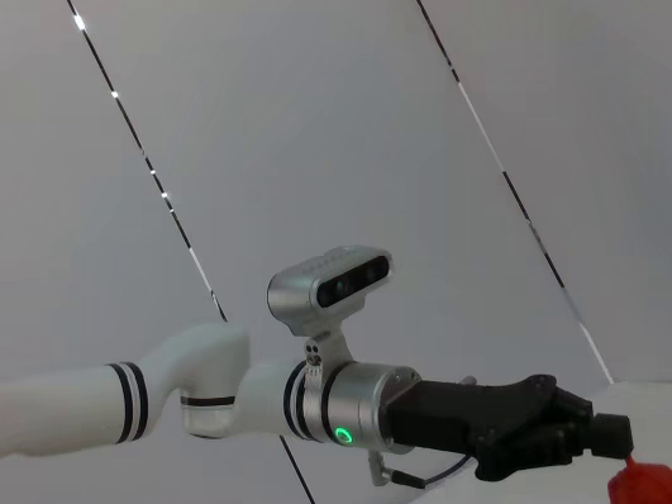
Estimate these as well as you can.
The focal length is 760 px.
<question>If you stretched a string from the spot at x=136, y=331 straight to the spot at x=304, y=212, how long would it be (cm)?</question>
<answer>24.6</answer>
<question>Give me the depth of the spot at x=523, y=212. Report lengths in cm.</question>
<answer>100.3</answer>
<question>How far back from the lens is the spot at x=375, y=10 (cm)?</question>
<answer>99.9</answer>
<question>Report the depth value at the spot at x=267, y=136. Report lengths in cm.</question>
<answer>95.5</answer>
<question>At what distance from the camera does the spot at x=304, y=212 appear (cm)?</question>
<answer>95.3</answer>
